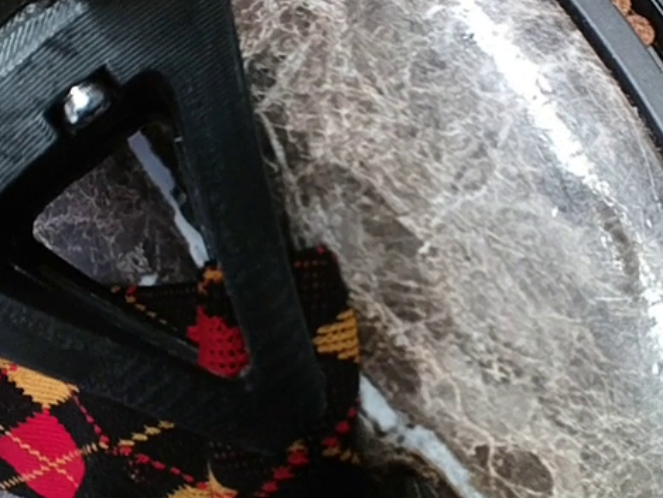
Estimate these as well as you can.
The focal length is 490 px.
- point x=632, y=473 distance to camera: 0.082 m
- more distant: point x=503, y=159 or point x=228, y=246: point x=503, y=159
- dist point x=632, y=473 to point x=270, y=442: 0.076 m
